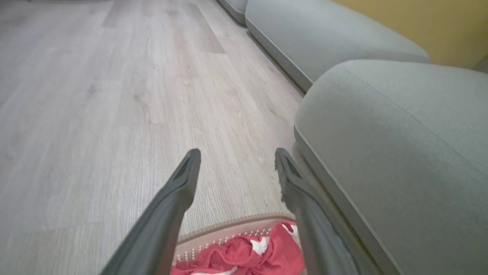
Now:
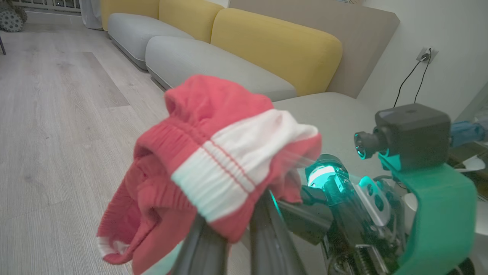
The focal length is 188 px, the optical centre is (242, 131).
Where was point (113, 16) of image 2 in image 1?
out of view
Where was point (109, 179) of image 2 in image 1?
[203, 115]
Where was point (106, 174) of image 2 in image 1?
[201, 109]
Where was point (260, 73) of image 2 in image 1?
[385, 31]
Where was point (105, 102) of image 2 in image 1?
[204, 47]
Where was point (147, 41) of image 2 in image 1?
out of view
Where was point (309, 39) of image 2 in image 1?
out of view
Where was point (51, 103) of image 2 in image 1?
[160, 40]
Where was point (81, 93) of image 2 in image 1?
[184, 36]
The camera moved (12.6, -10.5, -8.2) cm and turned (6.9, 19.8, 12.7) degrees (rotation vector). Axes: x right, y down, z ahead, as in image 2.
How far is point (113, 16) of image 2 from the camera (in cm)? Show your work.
In image 1: out of view, so can't triangulate
Depth by eye ≈ 201.5 cm
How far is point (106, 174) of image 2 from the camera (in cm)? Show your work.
In image 1: (201, 109)
Lens distortion: small
Corrected for the turn = (201, 109) rotated by (-6.9, -19.8, -12.7) degrees = (123, 149)
Shift in y = 149 - 174 = -25 px
Pixels from centre = 149 - 131 = 18 px
Depth = (focal length · move down - pixels from centre · move ahead) / shift = (188 · (-10.5) - 18 · (-8.2)) / (-25) = (-1974 - (-147.6)) / (-25) = -1826.4 / (-25) = 73.1 cm
